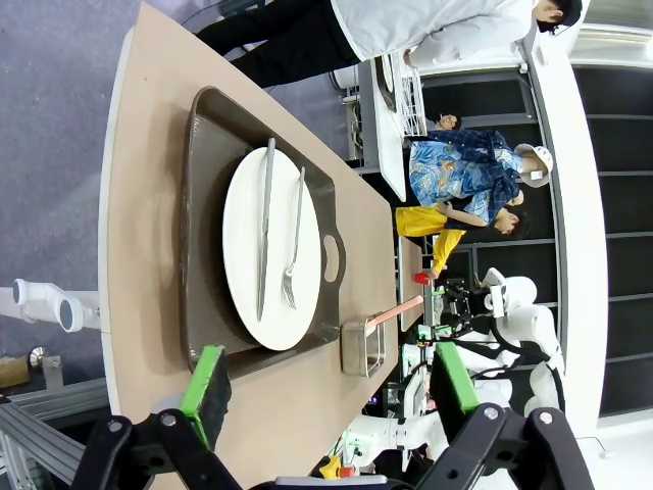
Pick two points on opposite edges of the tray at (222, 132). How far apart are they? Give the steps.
Actual span ~ 28.5 cm
Edge pixels: (261, 123), (264, 368)
Span in pixels = sqrt((264 - 261)**2 + (368 - 123)**2) = 245 px
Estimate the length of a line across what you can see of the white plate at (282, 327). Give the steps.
Actual span ~ 19.6 cm
Edge pixels: (271, 186), (271, 348)
Span in pixels = 348 - 186 = 162 px
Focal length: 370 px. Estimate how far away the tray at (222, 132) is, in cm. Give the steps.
Distance from the camera = focal length * actual span / span in pixels = 370 * 28.5 / 245 = 43.0 cm
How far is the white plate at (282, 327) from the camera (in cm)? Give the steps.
Distance from the camera = focal length * actual span / span in pixels = 370 * 19.6 / 162 = 44.8 cm
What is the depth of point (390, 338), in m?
1.192
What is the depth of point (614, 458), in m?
2.720
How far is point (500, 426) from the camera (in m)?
0.089
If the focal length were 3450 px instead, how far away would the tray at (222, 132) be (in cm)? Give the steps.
Distance from the camera = focal length * actual span / span in pixels = 3450 * 28.5 / 245 = 401.3 cm
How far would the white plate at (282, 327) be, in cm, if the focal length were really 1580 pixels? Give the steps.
Distance from the camera = focal length * actual span / span in pixels = 1580 * 19.6 / 162 = 191.2 cm
